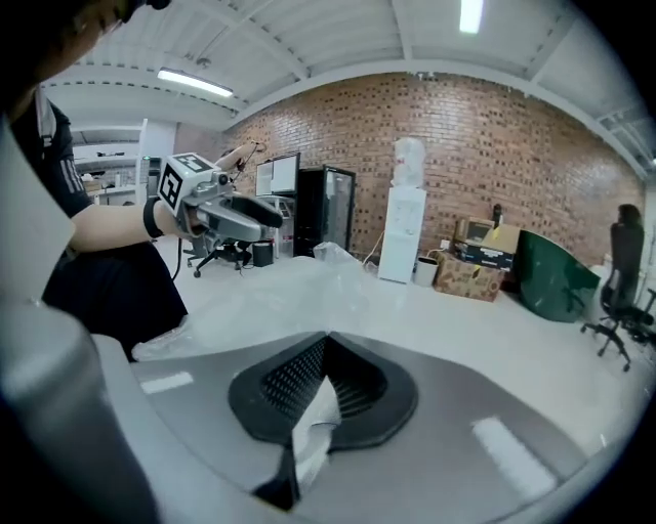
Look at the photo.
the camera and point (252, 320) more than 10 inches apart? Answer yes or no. yes
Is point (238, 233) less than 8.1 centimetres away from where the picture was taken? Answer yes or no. no
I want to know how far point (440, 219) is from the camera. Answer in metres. approximately 1.39 metres
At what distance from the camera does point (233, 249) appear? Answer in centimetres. approximately 159 centimetres
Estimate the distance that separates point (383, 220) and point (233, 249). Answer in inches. approximately 68 inches
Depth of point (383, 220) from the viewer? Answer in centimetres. approximately 167 centimetres
